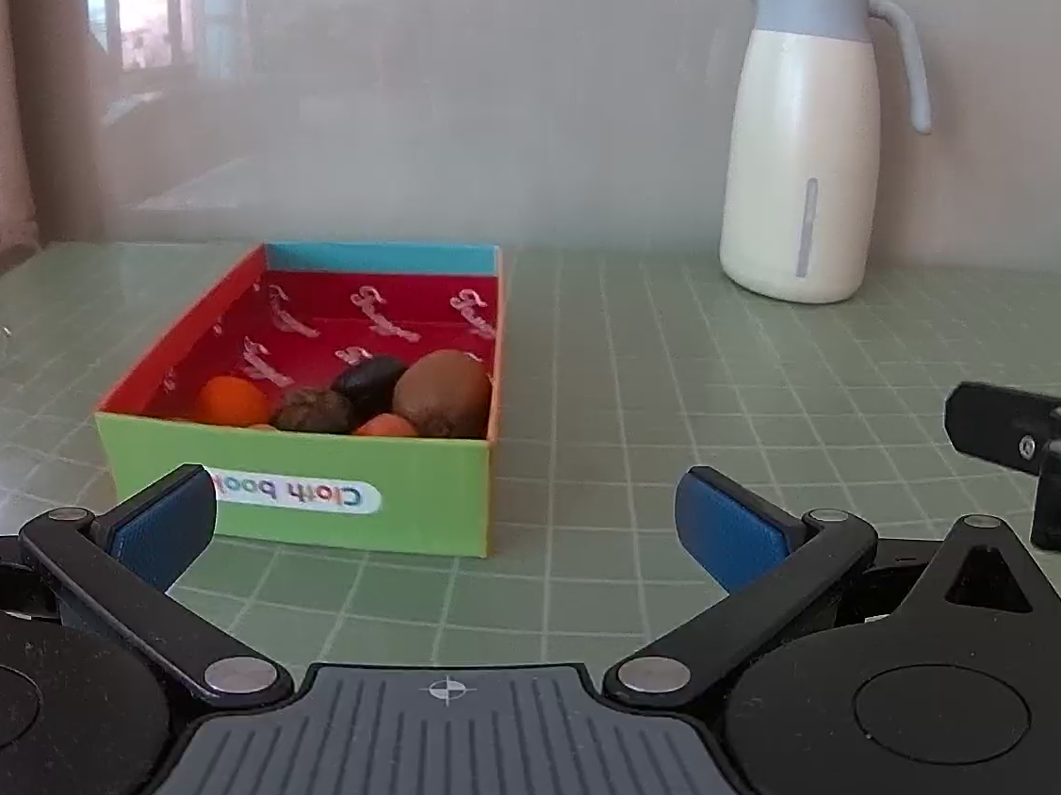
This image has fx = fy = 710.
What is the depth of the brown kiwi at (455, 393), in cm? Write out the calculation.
Physical size ≈ 4.5 cm
Edge pixels: (394, 392), (491, 394)
Size in pixels = √((491 - 394)² + (394 - 392)²) = 97 px
Depth = focal length · physical size / size in pixels = 710 · 4.5 / 97 = 32.9 cm
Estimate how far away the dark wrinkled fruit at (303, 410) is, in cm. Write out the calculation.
Physical size ≈ 3.7 cm
Edge pixels: (277, 409), (353, 412)
Size in pixels = √((353 - 277)² + (412 - 409)²) = 76 px
Depth = focal length · physical size / size in pixels = 710 · 3.7 / 76 = 34.6 cm
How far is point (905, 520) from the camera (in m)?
0.272
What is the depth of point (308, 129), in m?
0.667
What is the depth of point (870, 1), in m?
0.446
